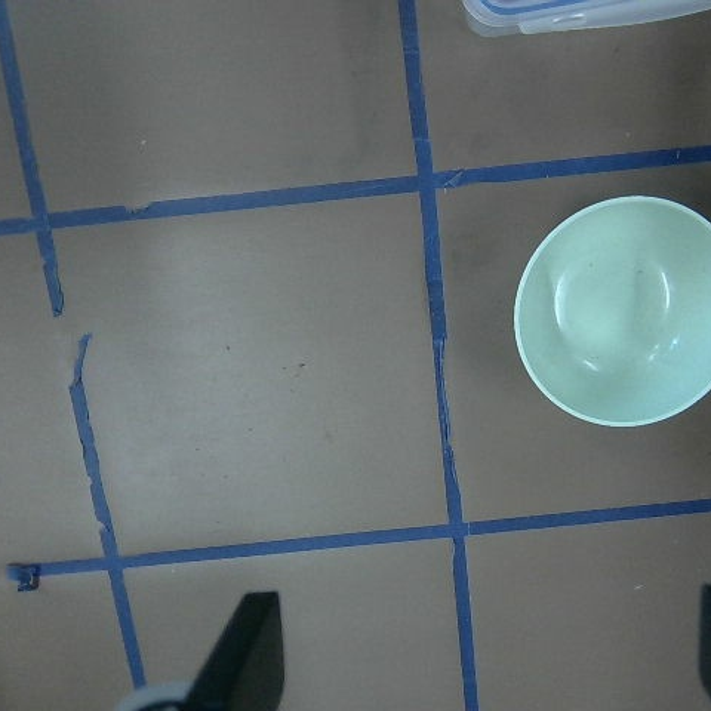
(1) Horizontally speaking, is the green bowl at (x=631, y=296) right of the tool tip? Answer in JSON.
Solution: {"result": true}
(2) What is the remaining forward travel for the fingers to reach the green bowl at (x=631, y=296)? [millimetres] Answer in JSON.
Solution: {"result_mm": 301}
